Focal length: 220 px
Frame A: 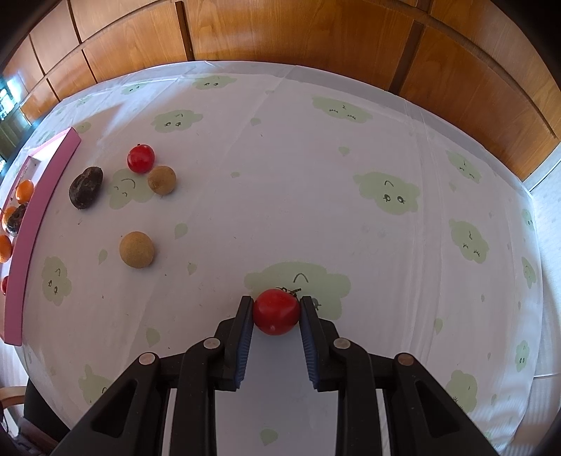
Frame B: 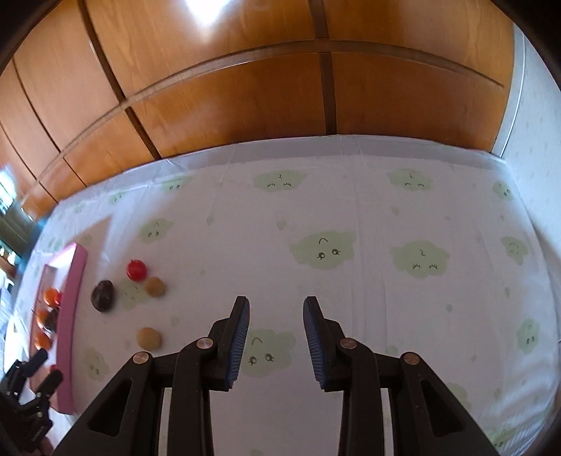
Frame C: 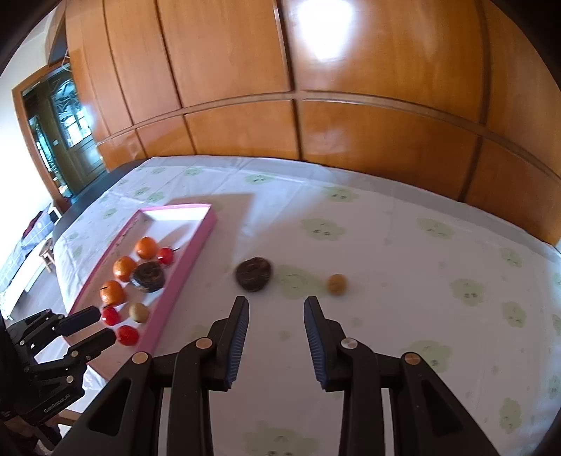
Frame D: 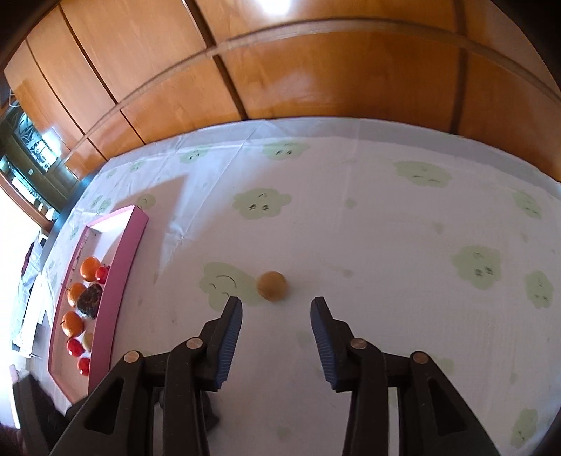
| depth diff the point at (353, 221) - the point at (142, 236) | -70 millimeters |
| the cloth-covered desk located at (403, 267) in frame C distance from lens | 244 millimeters |
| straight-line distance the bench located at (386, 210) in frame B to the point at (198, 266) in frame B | 223 millimeters |
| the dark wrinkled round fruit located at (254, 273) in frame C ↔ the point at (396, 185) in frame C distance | 320 millimeters |
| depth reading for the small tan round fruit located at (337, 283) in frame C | 226 millimeters |
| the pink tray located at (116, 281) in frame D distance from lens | 205 millimeters |
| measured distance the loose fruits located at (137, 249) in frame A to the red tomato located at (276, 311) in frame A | 98 millimeters |
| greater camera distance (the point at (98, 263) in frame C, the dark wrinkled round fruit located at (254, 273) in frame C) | the point at (98, 263) in frame C |
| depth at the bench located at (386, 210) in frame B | 223 millimeters |
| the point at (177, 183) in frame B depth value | 323 millimeters |
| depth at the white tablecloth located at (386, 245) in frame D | 168 millimeters |
